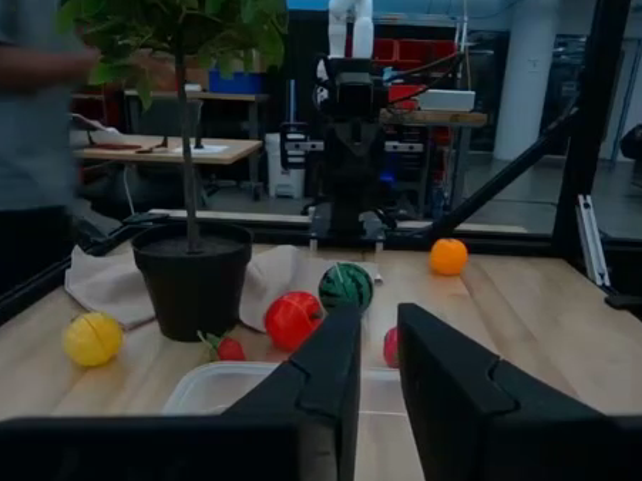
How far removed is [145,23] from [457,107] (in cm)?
231.1

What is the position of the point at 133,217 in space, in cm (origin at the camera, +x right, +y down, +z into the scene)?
(-33.1, -4.1, 82.5)

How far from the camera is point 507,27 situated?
4831 mm

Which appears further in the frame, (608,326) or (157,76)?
(608,326)

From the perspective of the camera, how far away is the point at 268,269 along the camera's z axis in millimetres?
610

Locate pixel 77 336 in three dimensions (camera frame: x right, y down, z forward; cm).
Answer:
(-21.6, 8.5, 41.3)

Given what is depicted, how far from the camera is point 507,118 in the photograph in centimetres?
506.5

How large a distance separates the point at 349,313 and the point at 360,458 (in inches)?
10.66

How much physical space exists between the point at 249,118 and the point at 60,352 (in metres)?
4.427

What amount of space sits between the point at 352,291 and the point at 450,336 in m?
0.414

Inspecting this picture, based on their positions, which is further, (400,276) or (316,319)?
(400,276)

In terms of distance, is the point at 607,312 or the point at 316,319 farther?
the point at 607,312

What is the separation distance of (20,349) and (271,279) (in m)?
0.267

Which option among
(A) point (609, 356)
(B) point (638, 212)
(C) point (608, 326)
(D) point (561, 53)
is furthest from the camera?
(D) point (561, 53)

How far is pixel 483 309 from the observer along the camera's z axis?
56.3 centimetres

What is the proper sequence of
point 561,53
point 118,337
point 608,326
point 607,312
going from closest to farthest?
1. point 118,337
2. point 608,326
3. point 607,312
4. point 561,53

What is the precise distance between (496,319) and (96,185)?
2.728 m

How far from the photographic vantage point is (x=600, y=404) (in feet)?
1.283

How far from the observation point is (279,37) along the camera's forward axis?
420mm

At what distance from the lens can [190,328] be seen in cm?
46.3

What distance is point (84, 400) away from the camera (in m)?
0.379

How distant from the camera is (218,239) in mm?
512

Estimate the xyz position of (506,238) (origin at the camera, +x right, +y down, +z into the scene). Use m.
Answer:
(0.324, -0.004, 0.794)
